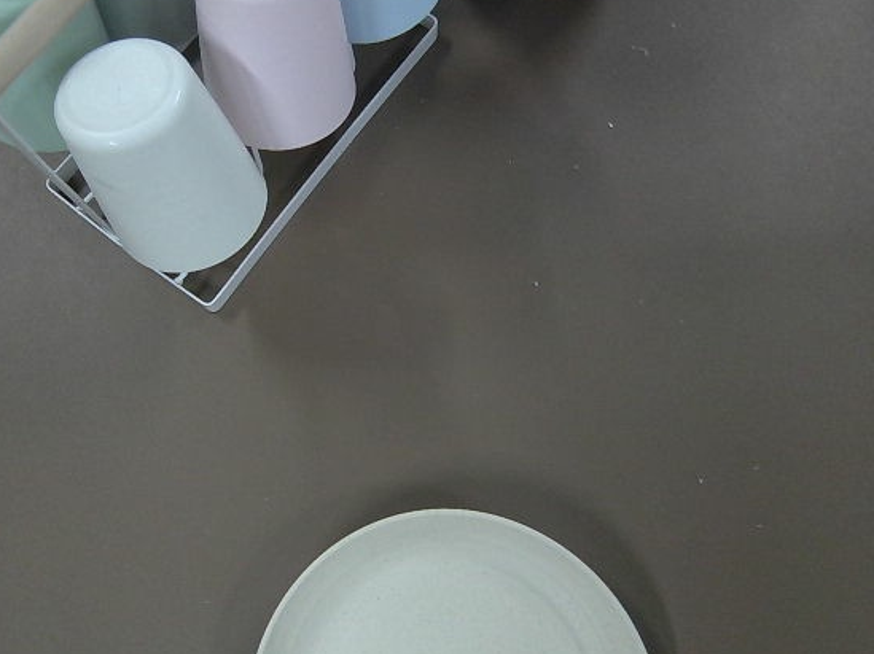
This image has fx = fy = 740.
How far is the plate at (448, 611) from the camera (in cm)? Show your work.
Real span ~ 17.3 cm
Edges: (276, 611), (624, 611)
Apparent span = 624 - 276 = 348 px
Distance = focal length * real span / apparent span = 740 * 17.3 / 348 = 36.8 cm
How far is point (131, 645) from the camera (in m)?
0.396
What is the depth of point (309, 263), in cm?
43.9
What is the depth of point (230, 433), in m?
0.419
